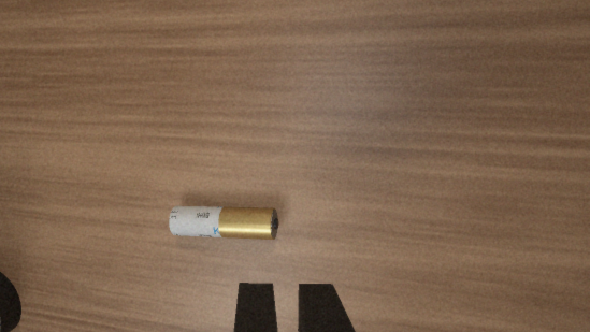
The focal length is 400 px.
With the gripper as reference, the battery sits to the left.
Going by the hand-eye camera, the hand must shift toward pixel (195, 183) up.
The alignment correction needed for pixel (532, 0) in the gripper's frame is 8.9 cm right and 10.5 cm up.
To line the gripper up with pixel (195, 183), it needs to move 4.0 cm left.
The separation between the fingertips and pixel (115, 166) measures 11.9 cm.
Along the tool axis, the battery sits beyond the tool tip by 4.7 cm.
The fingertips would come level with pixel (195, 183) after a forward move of 6.4 cm.
